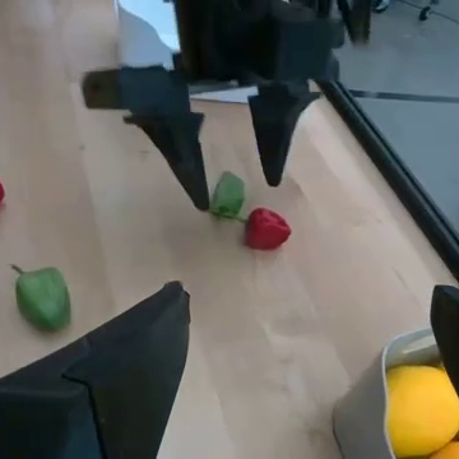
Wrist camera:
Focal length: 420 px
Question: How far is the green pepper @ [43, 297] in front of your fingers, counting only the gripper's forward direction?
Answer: approx. 4.4 inches

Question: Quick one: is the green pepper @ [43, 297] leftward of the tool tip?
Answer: yes

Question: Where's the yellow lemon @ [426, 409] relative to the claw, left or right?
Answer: right

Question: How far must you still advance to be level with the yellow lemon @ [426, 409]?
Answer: approx. 3.5 inches

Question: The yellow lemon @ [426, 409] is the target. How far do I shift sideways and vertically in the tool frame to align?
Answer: right 3.0 inches, then down 4.8 inches

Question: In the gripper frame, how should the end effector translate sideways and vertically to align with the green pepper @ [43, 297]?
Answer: left 5.6 inches, then down 2.5 inches

